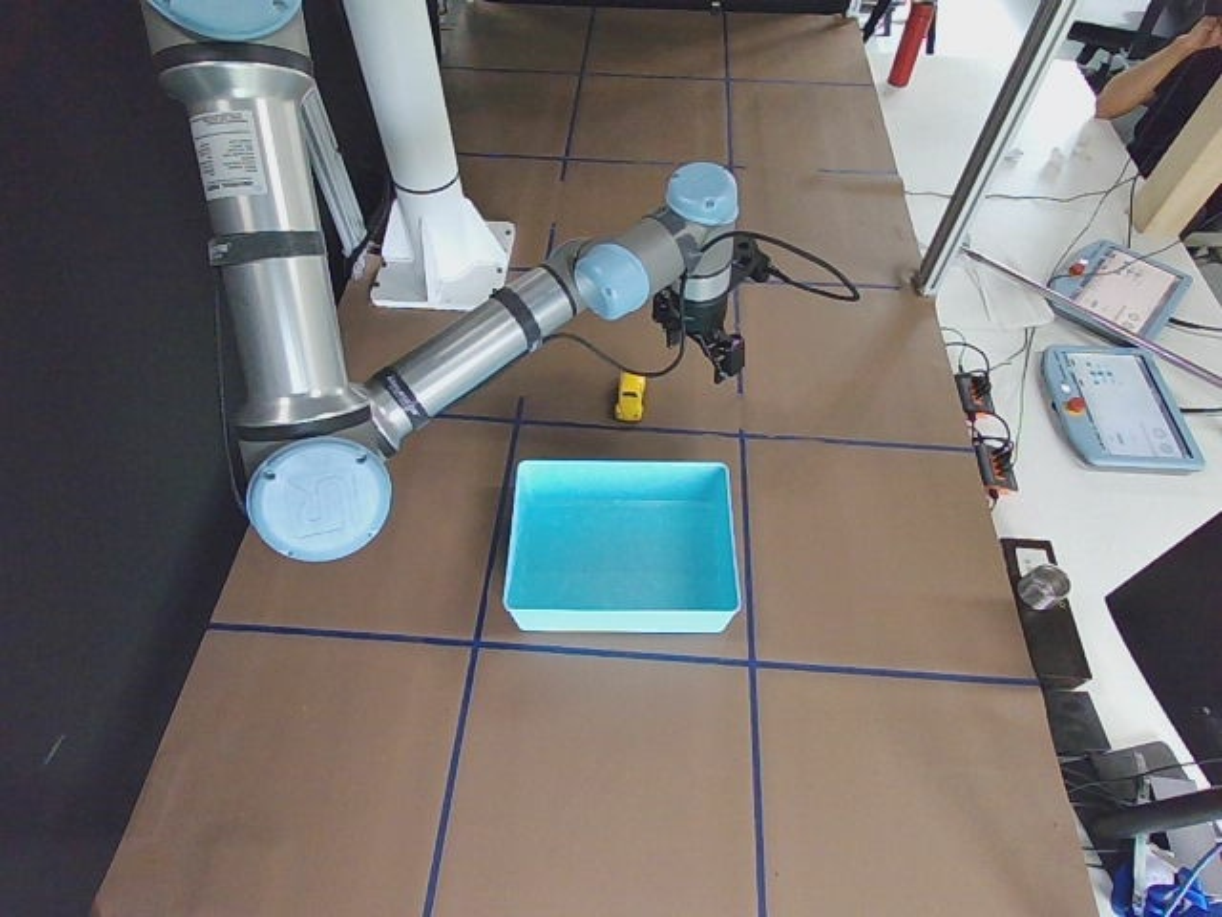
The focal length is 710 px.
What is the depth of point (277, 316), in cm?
58.8
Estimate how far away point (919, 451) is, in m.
1.220
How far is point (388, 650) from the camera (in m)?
1.017
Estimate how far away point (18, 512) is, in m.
0.782
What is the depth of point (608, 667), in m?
1.003
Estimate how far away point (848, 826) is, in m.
0.889
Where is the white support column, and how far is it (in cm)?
(438, 251), 137.1 cm
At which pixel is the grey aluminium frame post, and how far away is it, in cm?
(1043, 31), 102.7 cm
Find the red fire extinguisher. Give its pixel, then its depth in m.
(917, 29), 1.961 m
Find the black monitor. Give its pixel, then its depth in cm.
(1169, 612), 90.6 cm
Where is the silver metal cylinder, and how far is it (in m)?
(1047, 585), 1.090 m
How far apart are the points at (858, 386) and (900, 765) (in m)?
0.653
